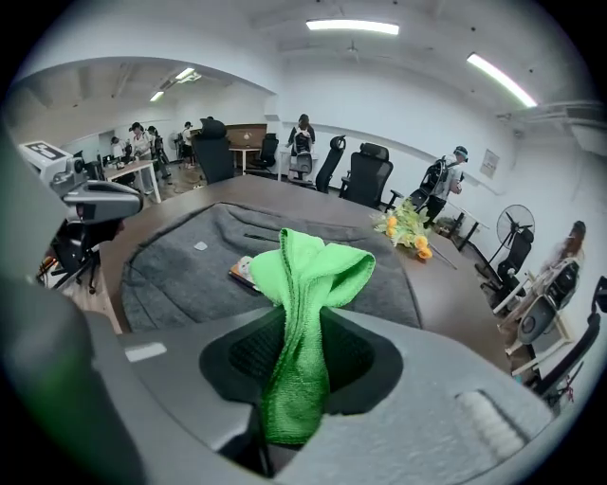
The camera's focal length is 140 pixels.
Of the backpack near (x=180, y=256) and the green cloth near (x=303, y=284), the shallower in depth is the green cloth.
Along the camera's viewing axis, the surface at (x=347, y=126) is 256 centimetres out.
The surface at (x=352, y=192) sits 165 centimetres from the camera.
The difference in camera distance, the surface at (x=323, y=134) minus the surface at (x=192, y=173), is -60 centimetres.
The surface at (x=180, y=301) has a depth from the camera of 15 centimetres.
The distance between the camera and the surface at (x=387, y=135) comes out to 235 centimetres.
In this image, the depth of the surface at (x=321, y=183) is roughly 148 centimetres.
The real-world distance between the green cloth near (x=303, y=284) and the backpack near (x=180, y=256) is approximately 25 centimetres.
